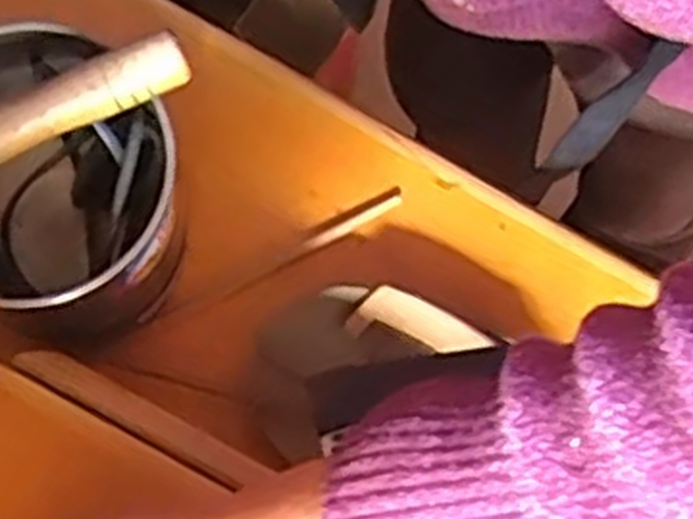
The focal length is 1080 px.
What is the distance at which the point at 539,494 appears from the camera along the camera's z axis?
0.267 m

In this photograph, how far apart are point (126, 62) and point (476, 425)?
0.621 ft

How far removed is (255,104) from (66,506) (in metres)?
0.250

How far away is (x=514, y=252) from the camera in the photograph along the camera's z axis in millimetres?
547

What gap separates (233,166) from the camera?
21.86 inches

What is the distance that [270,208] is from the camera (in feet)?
1.801

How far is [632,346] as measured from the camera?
0.900ft

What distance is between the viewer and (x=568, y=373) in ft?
0.935

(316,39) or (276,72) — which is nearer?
(276,72)

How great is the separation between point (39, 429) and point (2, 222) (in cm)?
12.0

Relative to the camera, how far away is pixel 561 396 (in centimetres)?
27.8

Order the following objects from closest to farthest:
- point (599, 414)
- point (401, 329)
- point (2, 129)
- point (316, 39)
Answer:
1. point (599, 414)
2. point (2, 129)
3. point (401, 329)
4. point (316, 39)

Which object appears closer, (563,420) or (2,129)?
(563,420)

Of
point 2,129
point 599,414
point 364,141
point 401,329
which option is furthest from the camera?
point 364,141

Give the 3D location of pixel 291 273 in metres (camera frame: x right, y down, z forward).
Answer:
(-0.027, 0.007, 0.535)

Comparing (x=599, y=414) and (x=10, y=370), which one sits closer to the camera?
(x=599, y=414)

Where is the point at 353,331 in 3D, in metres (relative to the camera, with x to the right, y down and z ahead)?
(0.003, 0.034, 0.512)

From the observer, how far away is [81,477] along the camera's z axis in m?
0.399

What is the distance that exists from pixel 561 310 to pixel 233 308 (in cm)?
16.2

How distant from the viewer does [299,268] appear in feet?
1.753

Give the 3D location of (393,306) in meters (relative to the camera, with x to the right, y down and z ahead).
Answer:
(0.022, 0.022, 0.504)

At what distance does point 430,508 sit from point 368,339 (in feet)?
0.751

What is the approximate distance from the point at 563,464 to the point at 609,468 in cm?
1.1
